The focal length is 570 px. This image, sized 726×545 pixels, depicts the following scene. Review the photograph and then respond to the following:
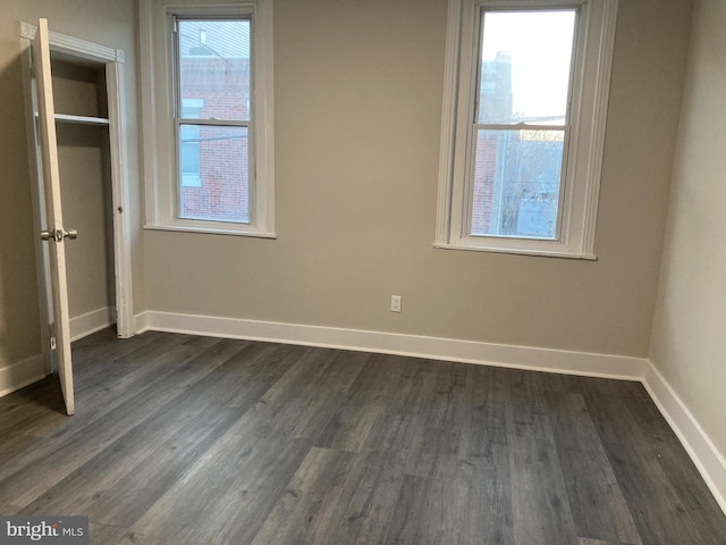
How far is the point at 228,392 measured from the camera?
3352 mm

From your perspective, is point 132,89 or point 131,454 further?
point 132,89

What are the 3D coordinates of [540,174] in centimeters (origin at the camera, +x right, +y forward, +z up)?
(117, 376, 64)

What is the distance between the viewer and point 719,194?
2719mm

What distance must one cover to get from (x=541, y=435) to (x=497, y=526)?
0.86 meters

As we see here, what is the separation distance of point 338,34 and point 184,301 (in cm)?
225

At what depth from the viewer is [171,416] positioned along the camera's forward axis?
119 inches

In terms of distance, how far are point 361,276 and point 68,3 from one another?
2.49 metres

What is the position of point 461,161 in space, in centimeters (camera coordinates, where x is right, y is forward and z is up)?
(66, 382, 74)

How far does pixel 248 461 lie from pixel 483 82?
8.98 ft

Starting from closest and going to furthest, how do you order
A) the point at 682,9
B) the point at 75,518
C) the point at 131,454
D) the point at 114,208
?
1. the point at 75,518
2. the point at 131,454
3. the point at 682,9
4. the point at 114,208

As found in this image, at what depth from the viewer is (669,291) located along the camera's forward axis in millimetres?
3377

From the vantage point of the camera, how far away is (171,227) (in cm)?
430

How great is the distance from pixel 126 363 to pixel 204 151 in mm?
1602

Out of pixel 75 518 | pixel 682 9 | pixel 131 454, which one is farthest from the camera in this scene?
pixel 682 9

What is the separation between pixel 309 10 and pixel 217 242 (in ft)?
5.73

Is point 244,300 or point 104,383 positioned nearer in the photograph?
point 104,383

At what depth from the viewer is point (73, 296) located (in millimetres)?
4121

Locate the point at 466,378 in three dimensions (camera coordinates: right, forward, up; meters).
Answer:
(0.67, 3.68, -0.68)

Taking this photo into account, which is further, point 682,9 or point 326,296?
point 326,296

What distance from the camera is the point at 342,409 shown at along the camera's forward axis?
3.17m

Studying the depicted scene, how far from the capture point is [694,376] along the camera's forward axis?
9.39 ft

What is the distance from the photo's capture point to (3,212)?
312cm
